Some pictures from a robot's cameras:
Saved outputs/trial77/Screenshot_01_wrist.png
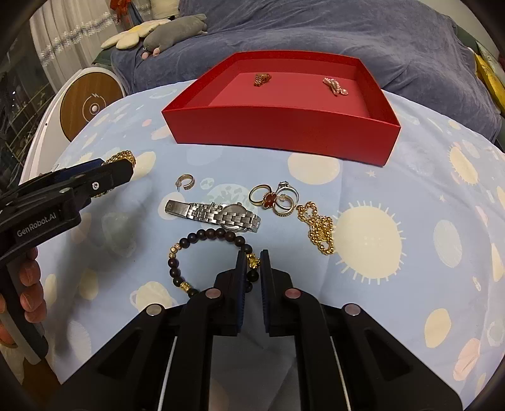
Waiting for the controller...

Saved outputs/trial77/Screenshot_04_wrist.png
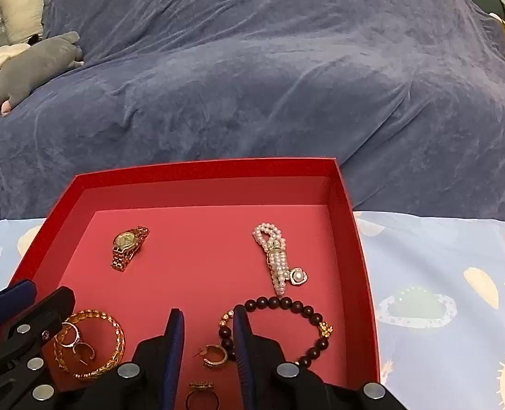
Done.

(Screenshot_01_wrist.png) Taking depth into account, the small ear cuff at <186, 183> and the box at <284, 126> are 107 millimetres apart.
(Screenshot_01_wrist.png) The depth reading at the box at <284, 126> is 162 millimetres.
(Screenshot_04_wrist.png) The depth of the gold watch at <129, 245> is 214 millimetres.
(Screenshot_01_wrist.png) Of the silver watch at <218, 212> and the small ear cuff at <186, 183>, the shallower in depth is the silver watch.
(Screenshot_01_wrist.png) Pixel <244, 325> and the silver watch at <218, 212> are 88 millimetres apart.
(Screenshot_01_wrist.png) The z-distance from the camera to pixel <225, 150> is 200 millimetres.
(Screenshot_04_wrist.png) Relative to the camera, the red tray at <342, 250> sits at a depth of 196 millimetres.
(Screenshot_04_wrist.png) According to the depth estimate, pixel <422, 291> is 181 millimetres from the camera.
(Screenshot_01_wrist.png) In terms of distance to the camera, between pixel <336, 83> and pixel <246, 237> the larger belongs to pixel <336, 83>.
